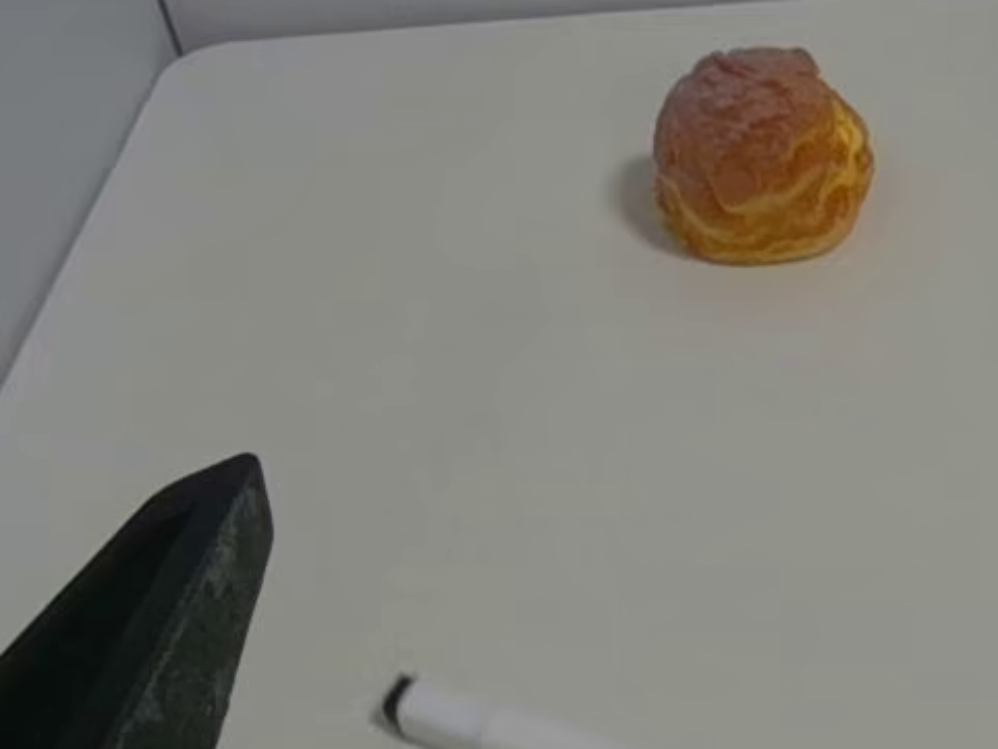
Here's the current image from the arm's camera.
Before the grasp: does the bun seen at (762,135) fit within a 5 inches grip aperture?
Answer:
Yes
